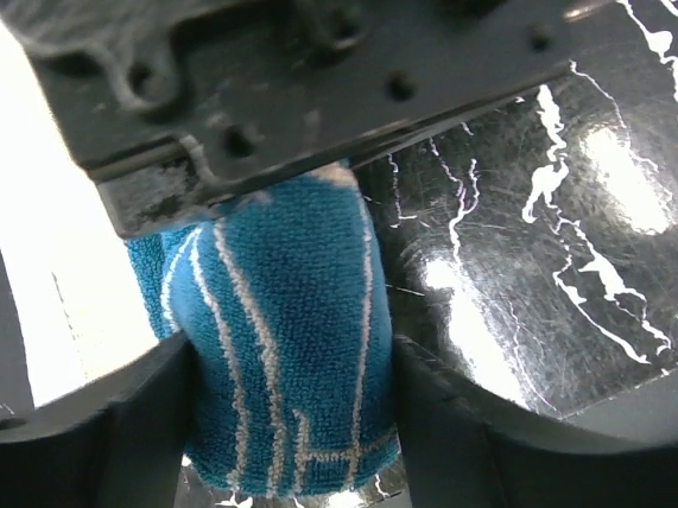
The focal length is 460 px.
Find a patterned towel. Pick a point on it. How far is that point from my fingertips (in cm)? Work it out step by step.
Where the fingertips would meet: at (293, 349), depth ≈ 14.9 cm
Patterned towel: at (272, 287), depth ≈ 11.4 cm
Forward = object depth - fingertip depth = 11.4 - 14.9 = -3.5 cm
Right of the fingertips ≈ -0.5 cm
Down from the fingertips ≈ -2.0 cm
Total distance = √(forward² + right² + down²) = √((-3.5)² + (-0.5)² + (-2.0)²) = 4.1 cm
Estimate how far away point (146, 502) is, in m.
0.099
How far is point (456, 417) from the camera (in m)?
0.089
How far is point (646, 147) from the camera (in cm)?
15.7
